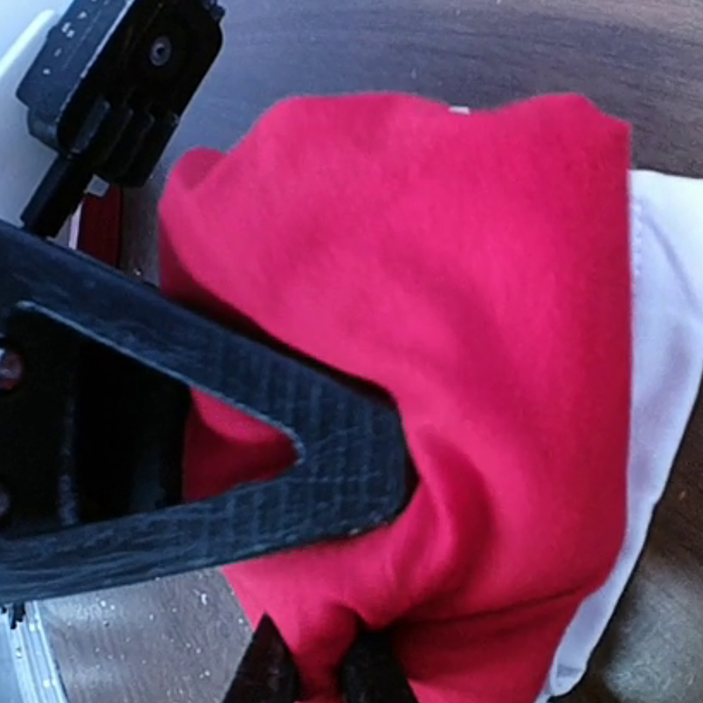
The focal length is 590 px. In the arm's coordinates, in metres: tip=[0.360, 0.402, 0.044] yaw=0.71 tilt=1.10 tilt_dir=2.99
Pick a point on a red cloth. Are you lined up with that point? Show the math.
Red cloth: at (437, 251)
Going straight down, the gripper lands at: (431, 604)
Error right in the picture: about 0.042 m
Error up in the picture: about 0.051 m
Picture right, in the arm's axes = (cos(yaw), sin(yaw)) = (cos(0.71), sin(0.71)) = (0.758, 0.652)
Picture up, in the arm's axes = (-sin(yaw), cos(yaw)) = (-0.652, 0.758)
Move = error right * picture right + error up * picture up = 0.042 * (0.758, 0.652) + 0.051 * (-0.652, 0.758) = (-0.001, 0.066) m
Target = tip + move = (0.360, 0.402) + (-0.001, 0.066) = (0.359, 0.468) m
Length of the move = sqrt((-0.001)^2 + 0.066^2) = 0.066 m
Lined up (within 0.02 m)? 0.066 >= 0.02, so no
